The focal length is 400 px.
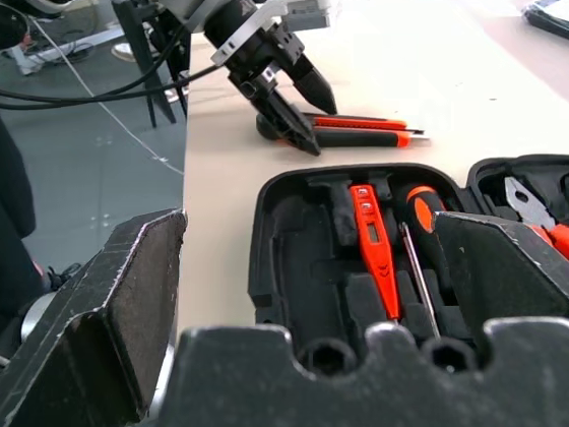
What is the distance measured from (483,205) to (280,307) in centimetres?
14.9

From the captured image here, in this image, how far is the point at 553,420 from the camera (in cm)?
4.3

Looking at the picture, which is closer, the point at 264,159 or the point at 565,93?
the point at 264,159

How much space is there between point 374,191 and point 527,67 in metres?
0.309

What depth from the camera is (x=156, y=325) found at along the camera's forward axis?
0.078 m

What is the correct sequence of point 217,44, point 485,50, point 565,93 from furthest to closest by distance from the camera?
1. point 485,50
2. point 565,93
3. point 217,44

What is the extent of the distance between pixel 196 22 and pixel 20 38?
0.436 feet

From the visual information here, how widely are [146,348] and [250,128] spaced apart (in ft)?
1.070

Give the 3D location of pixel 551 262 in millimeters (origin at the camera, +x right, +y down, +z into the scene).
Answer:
(44, 8, 66)

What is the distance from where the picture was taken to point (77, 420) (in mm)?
58

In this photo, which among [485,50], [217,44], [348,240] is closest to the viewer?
[348,240]

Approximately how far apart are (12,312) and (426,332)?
385 mm

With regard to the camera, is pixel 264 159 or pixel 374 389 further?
pixel 264 159

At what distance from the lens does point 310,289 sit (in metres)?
0.248

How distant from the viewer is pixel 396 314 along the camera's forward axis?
219 millimetres

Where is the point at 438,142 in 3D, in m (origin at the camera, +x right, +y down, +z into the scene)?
(0.137, -0.063, 0.358)

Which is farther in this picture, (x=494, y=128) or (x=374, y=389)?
(x=494, y=128)

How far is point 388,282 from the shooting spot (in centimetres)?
23.2

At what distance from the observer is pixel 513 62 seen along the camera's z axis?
0.462 m

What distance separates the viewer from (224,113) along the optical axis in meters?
0.401

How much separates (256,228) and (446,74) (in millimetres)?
317

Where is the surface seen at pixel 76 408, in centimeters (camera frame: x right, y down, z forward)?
(-3.0, 2.8, 5.8)

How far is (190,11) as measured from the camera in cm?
31.5
